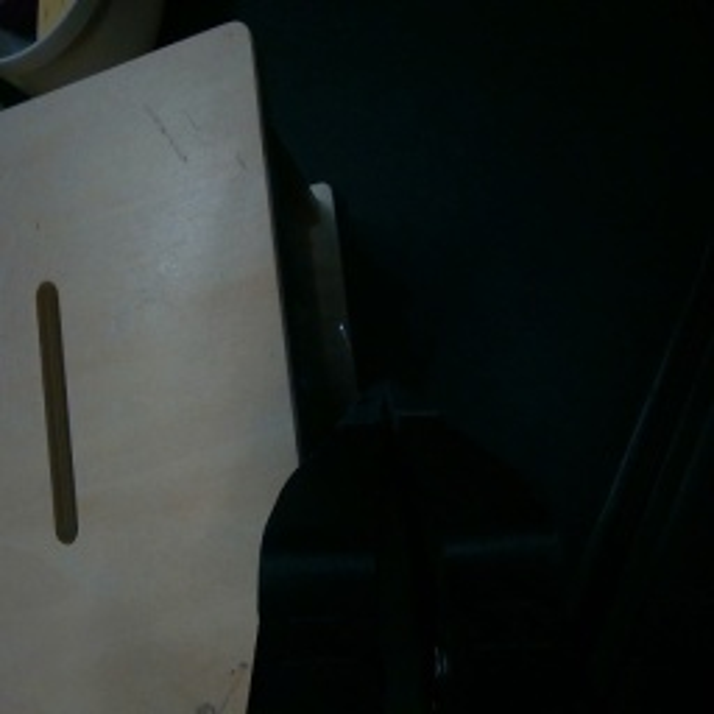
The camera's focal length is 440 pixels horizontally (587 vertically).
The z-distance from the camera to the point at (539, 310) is 18.7 centimeters.
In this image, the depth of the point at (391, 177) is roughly 20.5 centimeters.
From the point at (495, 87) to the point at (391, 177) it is 5.4 centimeters.
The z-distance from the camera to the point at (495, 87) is 19.6 centimeters.
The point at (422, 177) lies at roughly 20.1 centimeters from the camera.
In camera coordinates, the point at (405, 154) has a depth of 20.4 centimeters.
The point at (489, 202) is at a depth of 19.4 centimeters.
